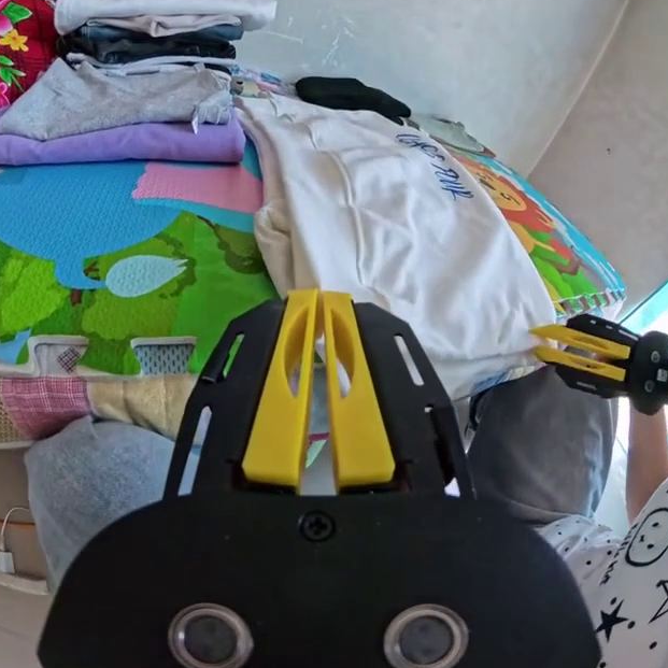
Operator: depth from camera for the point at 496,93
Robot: 124.2 cm
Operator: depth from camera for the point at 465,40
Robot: 93.3 cm
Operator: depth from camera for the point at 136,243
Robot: 27.9 cm
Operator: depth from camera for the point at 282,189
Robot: 35.1 cm
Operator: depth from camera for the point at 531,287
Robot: 45.1 cm
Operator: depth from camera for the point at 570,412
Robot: 51.3 cm
